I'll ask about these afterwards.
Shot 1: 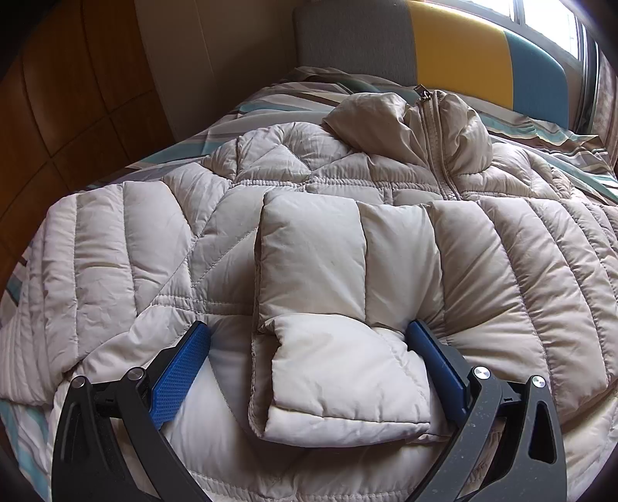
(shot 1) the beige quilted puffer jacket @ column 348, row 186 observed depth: 14.0 centimeters.
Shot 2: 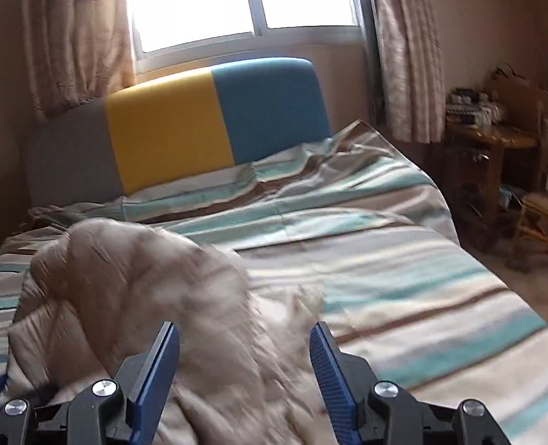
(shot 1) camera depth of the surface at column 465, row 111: 13.4 centimeters.
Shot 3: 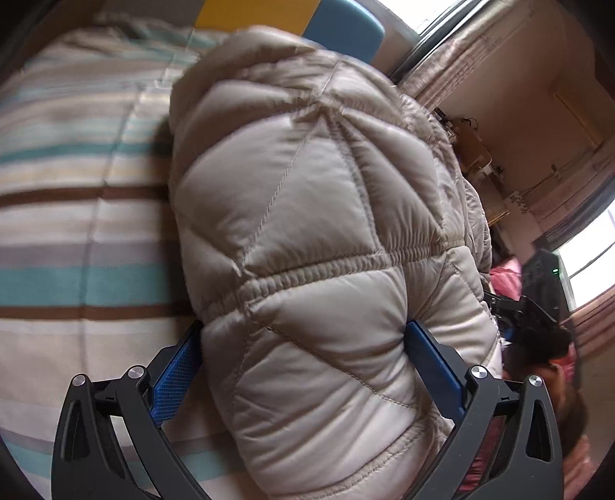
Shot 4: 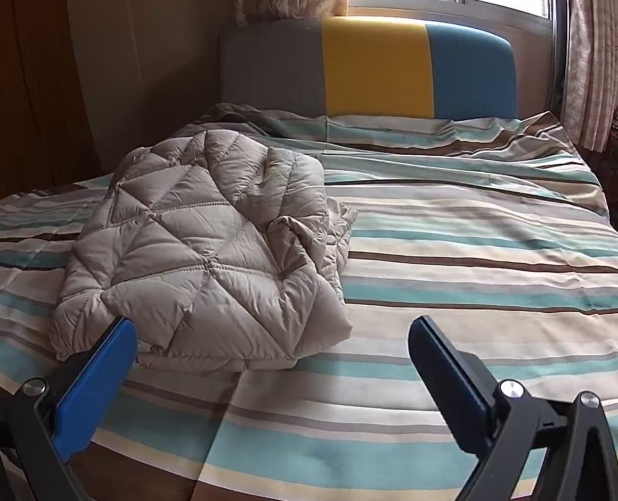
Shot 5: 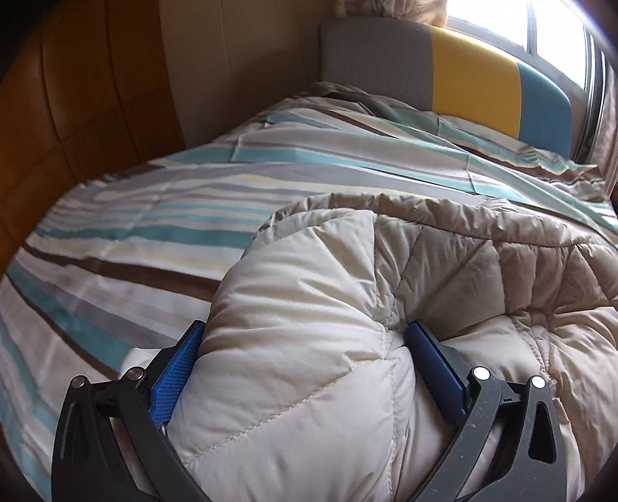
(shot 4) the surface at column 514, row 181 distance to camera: 65.1 centimeters.
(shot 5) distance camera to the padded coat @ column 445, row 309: 10.3 centimeters.
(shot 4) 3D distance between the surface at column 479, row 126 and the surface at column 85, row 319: 114.9 centimeters.
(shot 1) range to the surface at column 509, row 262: 9.7 centimeters.
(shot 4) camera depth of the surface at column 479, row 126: 94.4 centimeters.
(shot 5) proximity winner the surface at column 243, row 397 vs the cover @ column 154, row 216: The surface at column 243, row 397.
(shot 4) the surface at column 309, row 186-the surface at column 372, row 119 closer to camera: The surface at column 309, row 186.
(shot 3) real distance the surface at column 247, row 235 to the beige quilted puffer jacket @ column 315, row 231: 2.6 centimeters.
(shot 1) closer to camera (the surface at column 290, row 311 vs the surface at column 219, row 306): The surface at column 290, row 311.
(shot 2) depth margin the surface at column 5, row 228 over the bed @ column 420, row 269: 71.1 centimeters.
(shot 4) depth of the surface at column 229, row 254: 24.8 centimeters.
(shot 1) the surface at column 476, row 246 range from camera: 10.1 centimeters.
